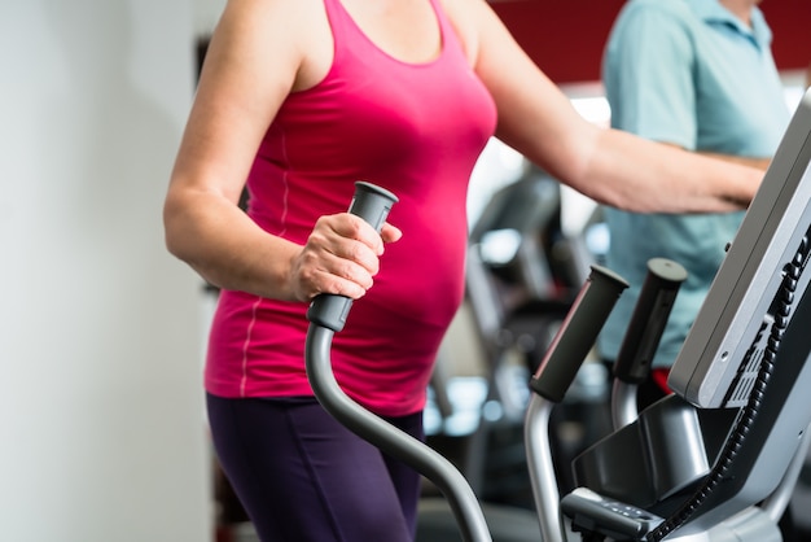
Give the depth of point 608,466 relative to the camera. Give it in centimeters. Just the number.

181.5

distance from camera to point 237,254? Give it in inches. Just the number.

69.6

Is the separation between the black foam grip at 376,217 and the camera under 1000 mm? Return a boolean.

False

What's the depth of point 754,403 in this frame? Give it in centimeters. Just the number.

165.2

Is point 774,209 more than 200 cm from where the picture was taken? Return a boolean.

False

